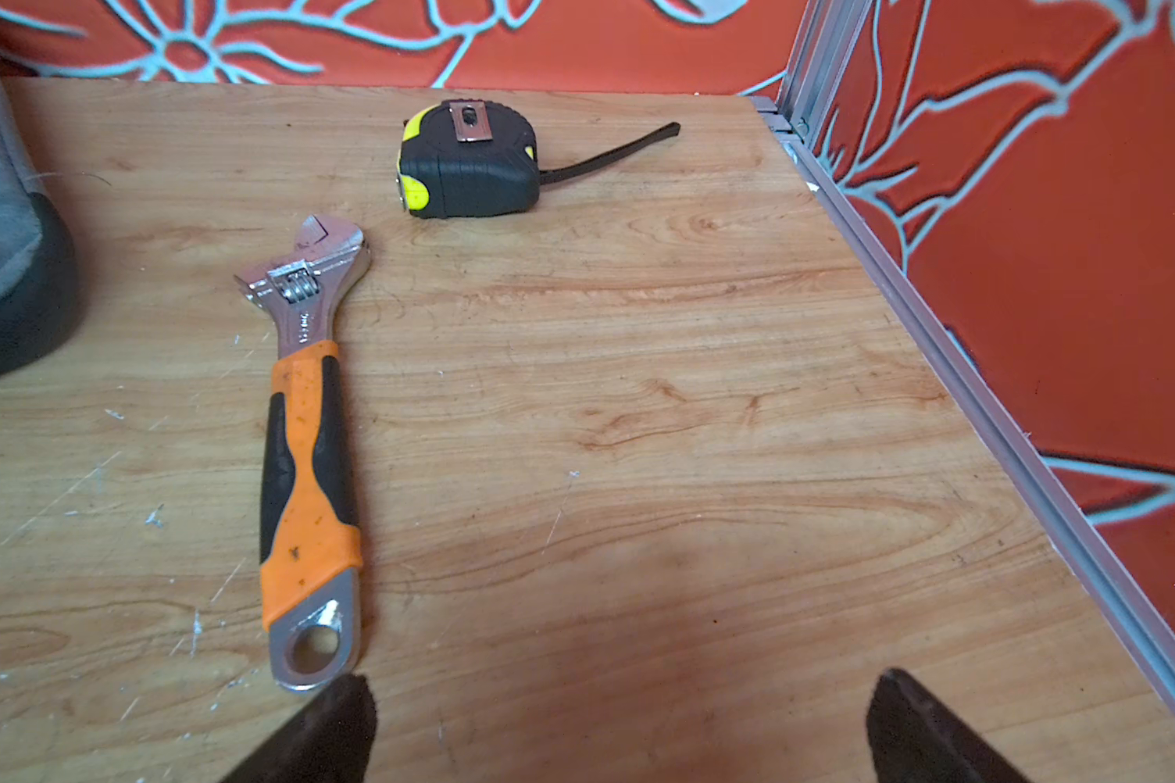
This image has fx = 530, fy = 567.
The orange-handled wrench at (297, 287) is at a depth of 237mm.
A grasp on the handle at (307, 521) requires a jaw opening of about 29mm.
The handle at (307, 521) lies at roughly 173mm from the camera.
